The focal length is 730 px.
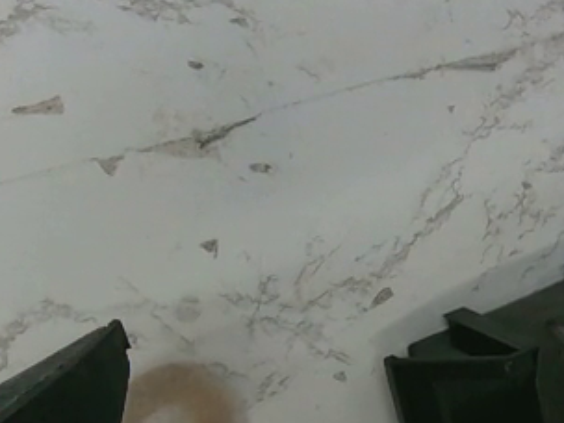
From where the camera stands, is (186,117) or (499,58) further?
(499,58)

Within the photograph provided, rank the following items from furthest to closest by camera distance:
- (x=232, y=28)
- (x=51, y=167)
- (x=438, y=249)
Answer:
(x=438, y=249)
(x=232, y=28)
(x=51, y=167)

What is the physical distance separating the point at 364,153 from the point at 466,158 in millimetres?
65

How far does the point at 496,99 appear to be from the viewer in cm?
40.4

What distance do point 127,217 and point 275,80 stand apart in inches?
3.78

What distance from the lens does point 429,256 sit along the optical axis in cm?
39.8

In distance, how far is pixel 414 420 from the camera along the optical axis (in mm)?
370

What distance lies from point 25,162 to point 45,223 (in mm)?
27

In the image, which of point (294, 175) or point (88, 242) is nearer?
point (88, 242)

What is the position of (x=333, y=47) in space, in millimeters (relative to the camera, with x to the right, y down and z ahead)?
(26, -81, 364)

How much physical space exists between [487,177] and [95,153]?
0.214 meters

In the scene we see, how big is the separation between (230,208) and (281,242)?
0.102 ft

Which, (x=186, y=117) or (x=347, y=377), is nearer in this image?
(x=186, y=117)

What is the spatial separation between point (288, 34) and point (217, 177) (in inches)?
3.04

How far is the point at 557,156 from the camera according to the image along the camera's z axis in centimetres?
42.5

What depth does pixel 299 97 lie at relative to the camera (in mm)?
360

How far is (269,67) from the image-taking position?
13.90 inches

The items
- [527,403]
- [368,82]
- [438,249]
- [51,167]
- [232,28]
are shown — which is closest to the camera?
[51,167]

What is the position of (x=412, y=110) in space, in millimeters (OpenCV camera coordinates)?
(70, -54, 384)

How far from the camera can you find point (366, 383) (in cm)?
39.1

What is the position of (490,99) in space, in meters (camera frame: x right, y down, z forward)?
(0.118, -0.063, 0.403)

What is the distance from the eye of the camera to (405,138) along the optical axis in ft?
1.262

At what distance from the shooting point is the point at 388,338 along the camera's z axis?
0.394m
